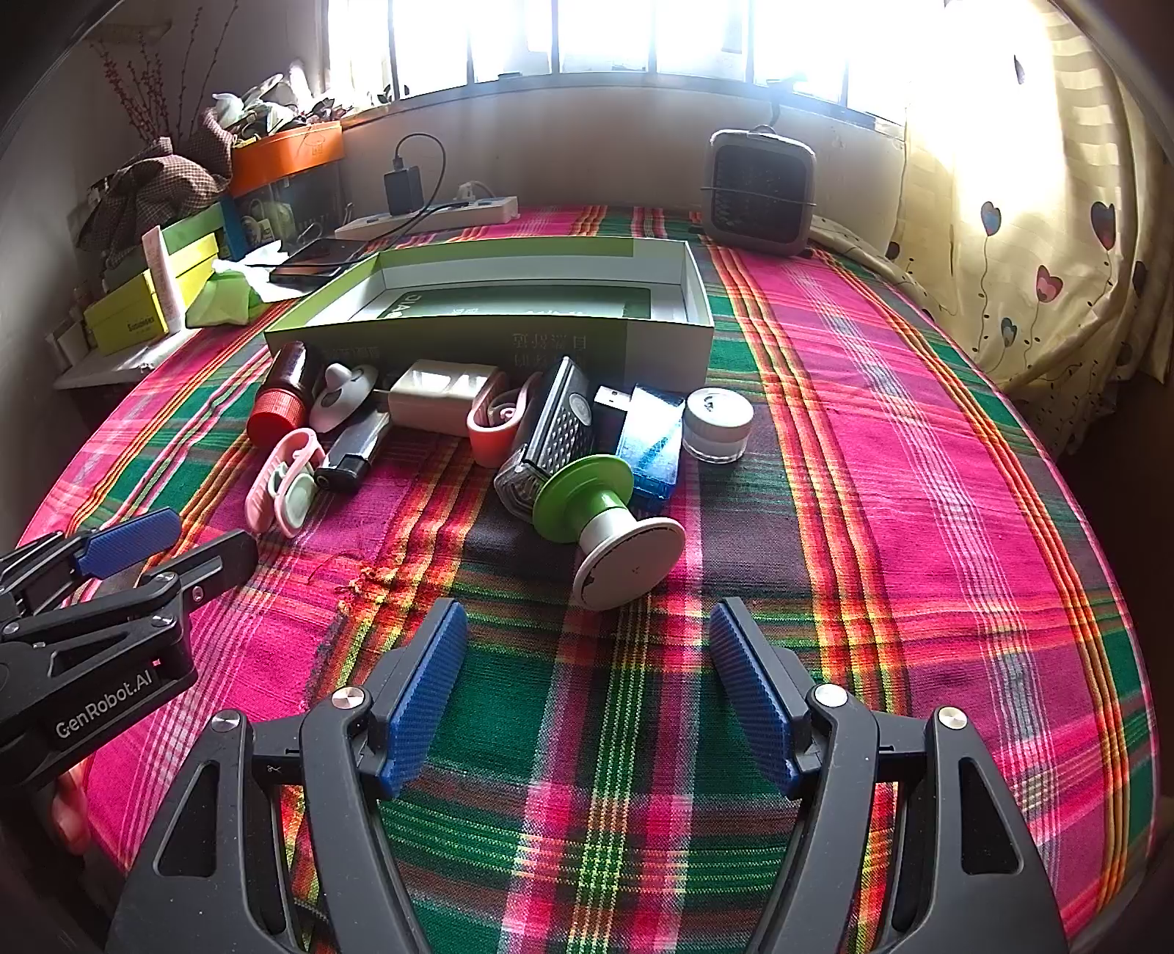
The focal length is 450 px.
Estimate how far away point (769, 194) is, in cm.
35.3
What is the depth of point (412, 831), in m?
0.082
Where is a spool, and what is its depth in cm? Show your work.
Position in the image: (580, 505)
Edges: (552, 477), (650, 589)
Span in pixels = √((650 - 552)² + (589 - 477)²) = 149 px
Physical span ≈ 4.2 cm
Depth = focal length × physical span / span in pixels = 450 × 4.2 / 149 = 12.7 cm
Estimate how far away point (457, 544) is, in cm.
14.4
